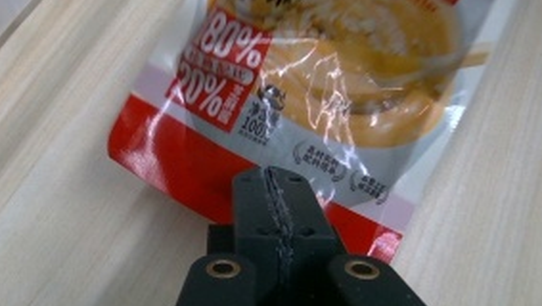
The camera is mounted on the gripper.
depth of point (424, 79)
(Unit: cm) Number only.
Answer: 13
Quick one: depth of point (16, 20), in cm? Number only.
Answer: 15
What's the distance to point (223, 155) from the camera position, in cm? Number only.
Answer: 11
quick q: point (378, 173) under 6 cm from the cam?
Answer: nope
